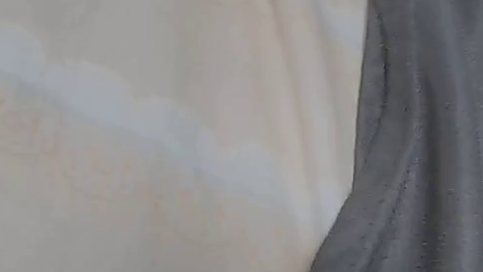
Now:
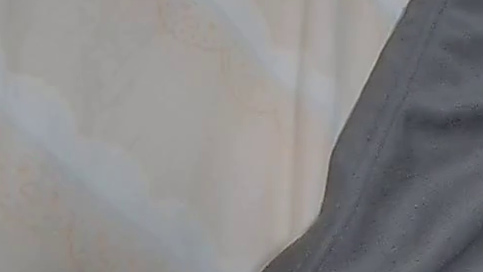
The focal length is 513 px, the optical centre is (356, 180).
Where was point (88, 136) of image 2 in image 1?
[60, 59]
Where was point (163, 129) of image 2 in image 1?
[134, 36]
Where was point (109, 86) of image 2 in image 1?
[71, 10]
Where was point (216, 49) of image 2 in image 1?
out of view
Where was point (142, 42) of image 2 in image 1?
out of view
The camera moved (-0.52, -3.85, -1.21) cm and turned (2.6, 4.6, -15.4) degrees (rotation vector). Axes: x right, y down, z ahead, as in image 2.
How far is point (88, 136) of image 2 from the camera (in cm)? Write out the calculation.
Same point in image 1: (60, 59)
Lens distortion: too large to triangulate
Estimated depth ≈ 13.9 cm
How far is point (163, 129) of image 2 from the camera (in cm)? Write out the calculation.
Same point in image 1: (134, 36)
Lens distortion: too large to triangulate
Estimated depth ≈ 15.3 cm
